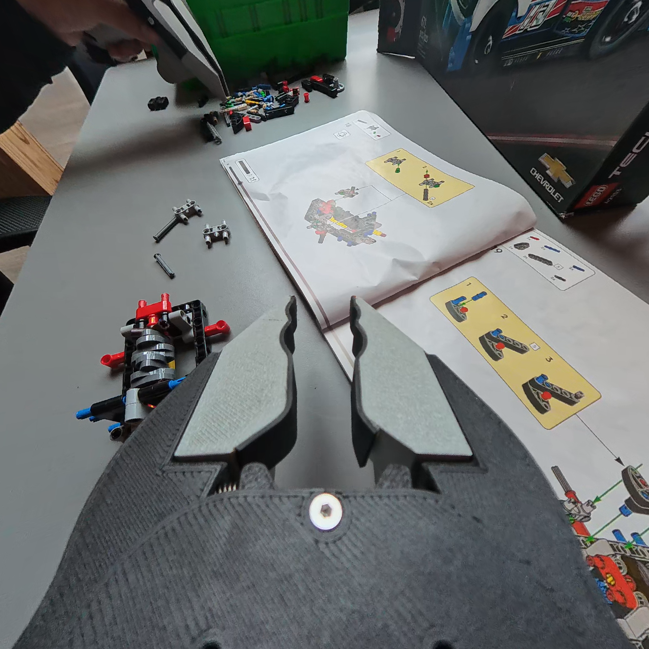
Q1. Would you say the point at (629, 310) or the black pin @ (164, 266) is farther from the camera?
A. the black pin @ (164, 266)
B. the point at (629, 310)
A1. A

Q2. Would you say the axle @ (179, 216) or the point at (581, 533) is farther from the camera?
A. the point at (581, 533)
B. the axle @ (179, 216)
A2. B

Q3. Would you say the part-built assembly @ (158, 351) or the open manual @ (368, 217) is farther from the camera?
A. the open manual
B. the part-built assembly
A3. A

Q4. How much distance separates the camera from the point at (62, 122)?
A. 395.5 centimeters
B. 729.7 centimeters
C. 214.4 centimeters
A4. C

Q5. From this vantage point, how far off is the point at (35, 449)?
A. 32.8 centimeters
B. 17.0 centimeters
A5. B

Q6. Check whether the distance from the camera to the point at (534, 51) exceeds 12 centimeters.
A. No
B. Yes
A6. B

